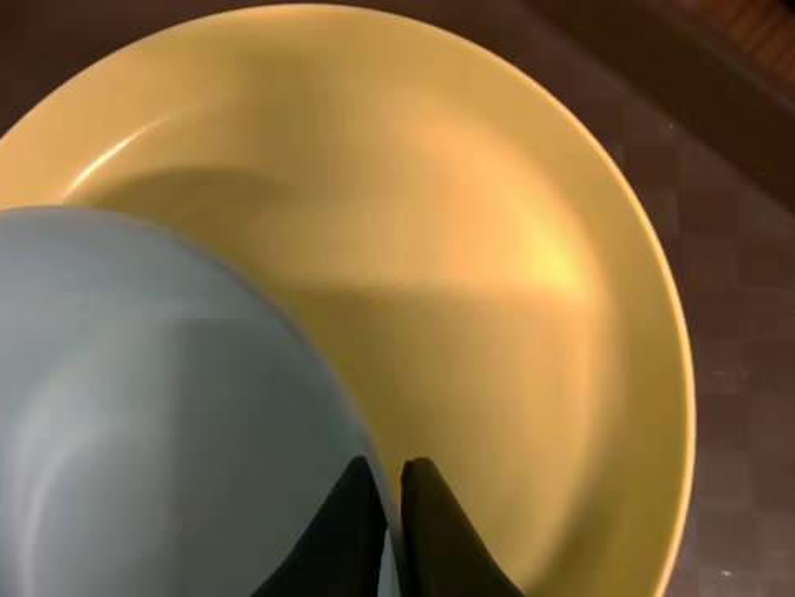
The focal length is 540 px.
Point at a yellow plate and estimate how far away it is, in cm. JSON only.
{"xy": [317, 133], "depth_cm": 14.8}
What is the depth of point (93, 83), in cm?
14.5
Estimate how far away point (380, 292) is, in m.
0.14
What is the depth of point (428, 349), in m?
0.14
